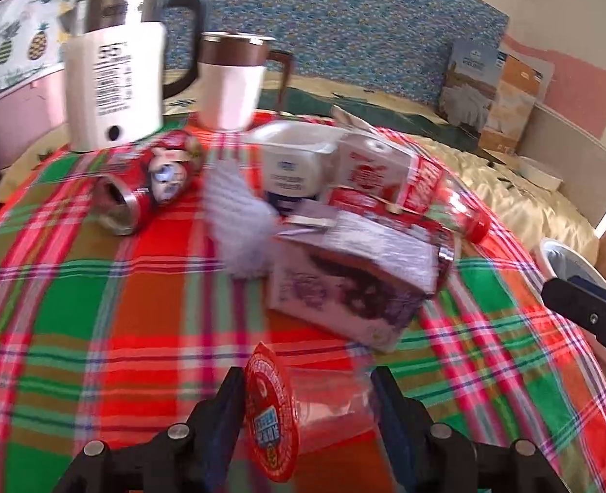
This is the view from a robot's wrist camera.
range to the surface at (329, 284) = 133 millimetres
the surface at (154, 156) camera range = 182 millimetres
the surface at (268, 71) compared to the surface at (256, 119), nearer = The surface at (256, 119)
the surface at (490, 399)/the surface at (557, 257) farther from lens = The surface at (557, 257)
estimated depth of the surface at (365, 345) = 146 millimetres
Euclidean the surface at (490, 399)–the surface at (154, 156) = 262 millimetres
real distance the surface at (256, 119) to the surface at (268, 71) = 1086 millimetres
